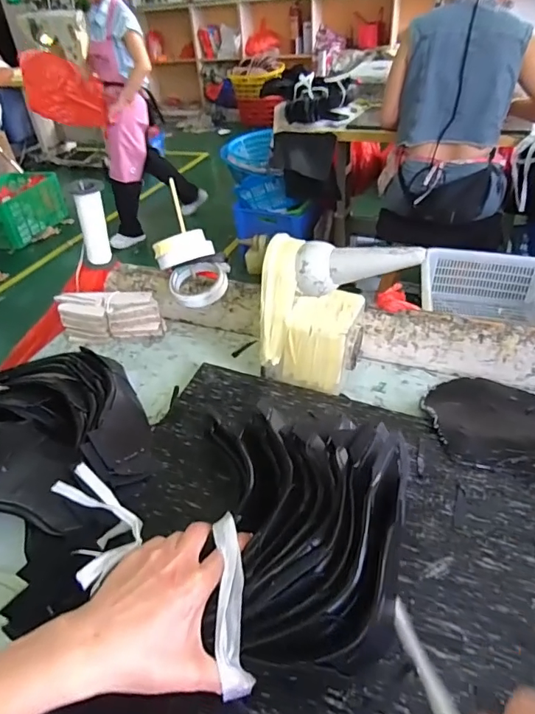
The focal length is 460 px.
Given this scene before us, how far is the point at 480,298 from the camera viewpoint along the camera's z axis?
4.597 ft

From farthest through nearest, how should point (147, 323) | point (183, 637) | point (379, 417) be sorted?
1. point (147, 323)
2. point (379, 417)
3. point (183, 637)

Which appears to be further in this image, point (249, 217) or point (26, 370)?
point (249, 217)

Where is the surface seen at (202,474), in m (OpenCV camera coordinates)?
(-0.079, 0.142, 0.565)

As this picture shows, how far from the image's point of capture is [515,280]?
1.377 meters

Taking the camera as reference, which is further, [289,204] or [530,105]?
[289,204]

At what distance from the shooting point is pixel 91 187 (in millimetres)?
767

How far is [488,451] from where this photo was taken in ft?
1.817

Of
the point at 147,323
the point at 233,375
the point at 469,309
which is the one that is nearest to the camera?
the point at 233,375

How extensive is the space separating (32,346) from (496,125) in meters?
1.505

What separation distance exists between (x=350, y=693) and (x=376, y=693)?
21mm

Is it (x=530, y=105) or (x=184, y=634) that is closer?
(x=184, y=634)

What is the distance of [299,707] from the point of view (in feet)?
1.262

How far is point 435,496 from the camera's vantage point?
52.0cm

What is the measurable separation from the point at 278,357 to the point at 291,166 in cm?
157.6

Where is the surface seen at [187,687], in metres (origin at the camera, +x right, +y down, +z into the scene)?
(-0.053, 0.216, 0.308)

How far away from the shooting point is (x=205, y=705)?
0.388m

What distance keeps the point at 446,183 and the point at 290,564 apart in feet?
4.931

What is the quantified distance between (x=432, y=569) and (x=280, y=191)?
2.199 m

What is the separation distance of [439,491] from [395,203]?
4.582 ft

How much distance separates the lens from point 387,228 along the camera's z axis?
174.4cm

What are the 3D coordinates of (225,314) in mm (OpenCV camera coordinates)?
(-73, -75, 810)

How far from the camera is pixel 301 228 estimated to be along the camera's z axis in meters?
2.489
